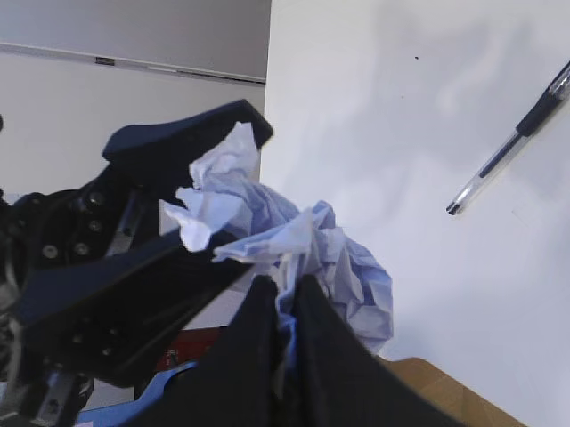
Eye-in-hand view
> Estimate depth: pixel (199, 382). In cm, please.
Looks like 7.0 cm.
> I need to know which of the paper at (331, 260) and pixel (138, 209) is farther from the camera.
pixel (138, 209)
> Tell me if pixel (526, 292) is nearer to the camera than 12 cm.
No.
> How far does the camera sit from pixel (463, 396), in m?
Approximately 0.333 m.
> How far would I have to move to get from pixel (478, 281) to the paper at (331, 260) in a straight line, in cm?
Looks like 24.8 cm.
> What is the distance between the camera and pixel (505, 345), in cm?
Approximately 30.6 cm.
